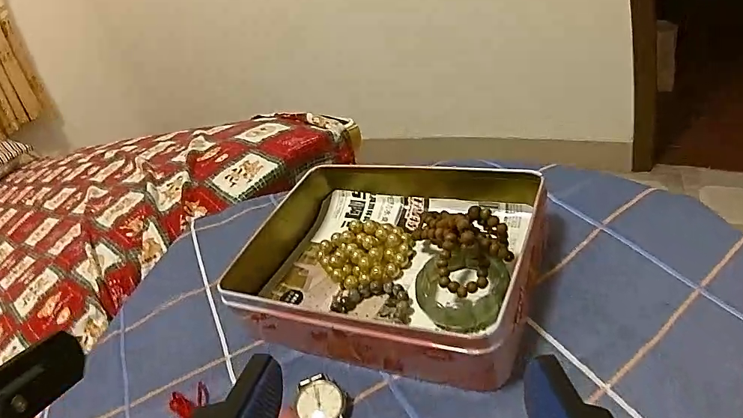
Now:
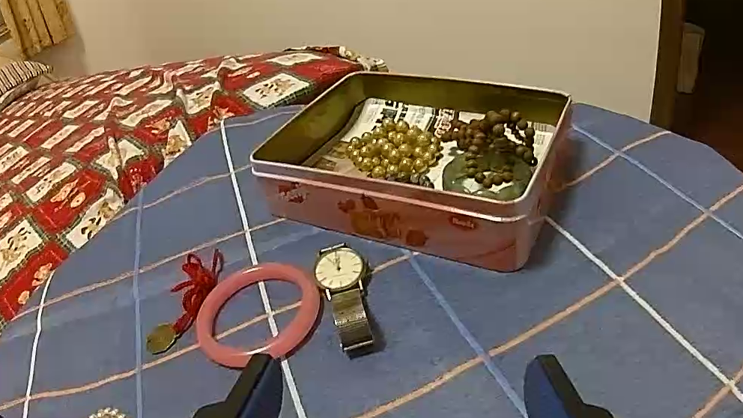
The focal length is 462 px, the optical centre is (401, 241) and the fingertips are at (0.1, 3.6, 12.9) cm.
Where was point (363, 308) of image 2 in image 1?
out of view
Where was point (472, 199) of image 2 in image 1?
[445, 333]
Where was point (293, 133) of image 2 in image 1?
[262, 241]
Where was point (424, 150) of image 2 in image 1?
[395, 252]
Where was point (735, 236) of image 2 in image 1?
[727, 313]
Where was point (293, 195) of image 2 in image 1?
[266, 323]
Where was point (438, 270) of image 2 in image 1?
[419, 396]
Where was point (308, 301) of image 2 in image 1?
out of view
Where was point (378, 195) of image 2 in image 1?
[349, 329]
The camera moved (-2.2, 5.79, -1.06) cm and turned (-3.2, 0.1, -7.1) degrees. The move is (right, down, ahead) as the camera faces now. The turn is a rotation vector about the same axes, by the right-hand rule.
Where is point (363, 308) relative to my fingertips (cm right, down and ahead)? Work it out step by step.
In image 1: out of view, so can't triangulate
Estimated depth ≈ 22.5 cm
Right of the camera = (x − centre x) × depth ÷ focal length = (363 − 401) × 22.5 ÷ 462 = -1.9 cm
Down from the camera = (y − centre y) × depth ÷ focal length = (308 − 241) × 22.5 ÷ 462 = 3.3 cm
From the fingertips = (right, down, depth) − fingertips = (-1.9, 3.3, 22.5) − (0.1, 3.6, 12.9) = (-2.0, -0.3, 9.6) cm
Between the fingers? no
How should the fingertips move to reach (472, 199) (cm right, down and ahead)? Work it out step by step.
In image 1: (445, 333)
Lens distortion: small
Without the rotation = (445, 333) rotated by (3.2, -0.1, 7.1) degrees = (434, 311)
Parallax in y = 311 − 199 = 112 px
Pixels from centre = 311 − 241 = 70 px
Depth = (focal length × move down − pixels from centre × move ahead) ÷ parallax = (462 × 5.79 − 70 × (-1.06)) ÷ 112 = (2674.98 − (-74.2)) ÷ 112 = 2749.18 ÷ 112 = 24.5 cm
Right of the camera ≈ 3.9 cm
Down from the camera ≈ -2.3 cm
From the fingertips = (right, down, depth) − fingertips = (3.9, -2.3, 24.5) − (0.1, 3.6, 12.9) = (3.8, -5.9, 11.6) cm
Between the fingers? no
